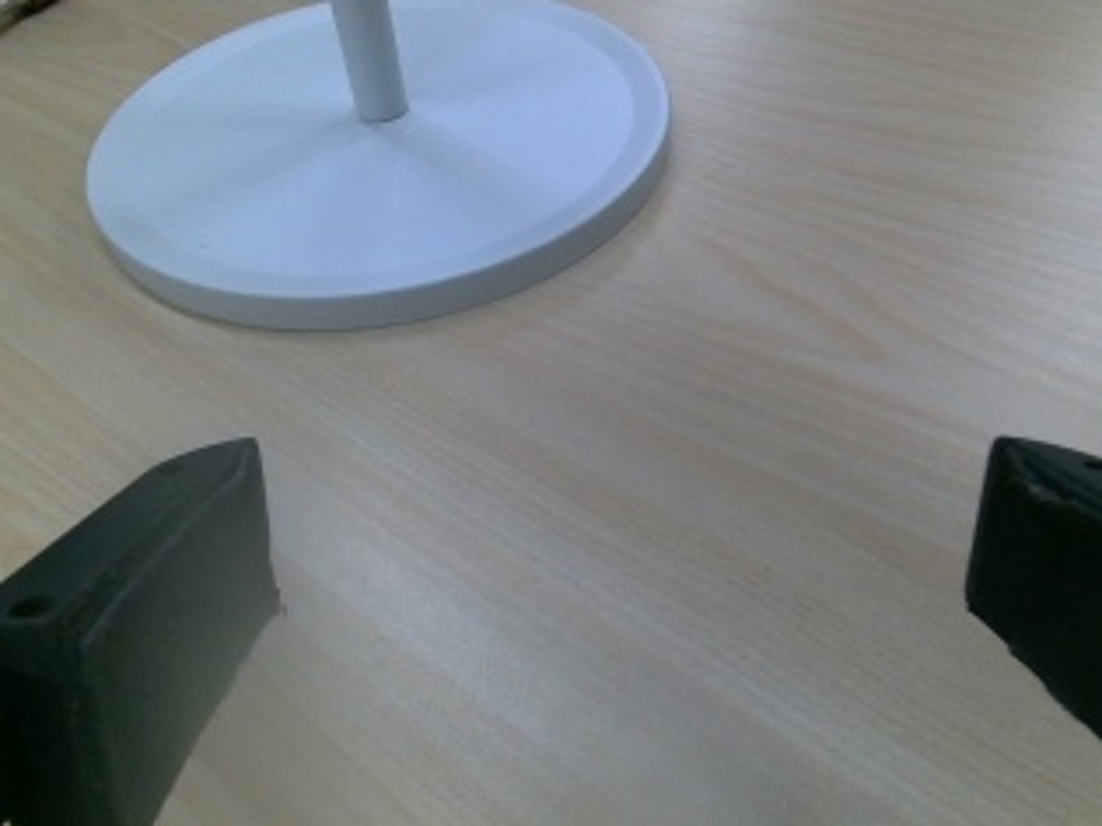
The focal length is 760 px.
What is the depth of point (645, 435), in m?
0.186
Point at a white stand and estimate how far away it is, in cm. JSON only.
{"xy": [330, 190], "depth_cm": 24.5}
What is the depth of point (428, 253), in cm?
22.1
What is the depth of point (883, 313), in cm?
20.8
